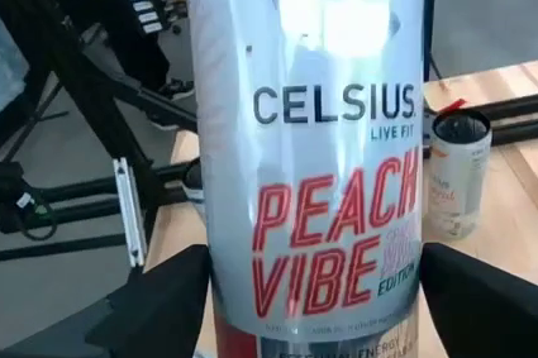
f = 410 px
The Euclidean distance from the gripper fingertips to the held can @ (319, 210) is 2.9 centimeters.
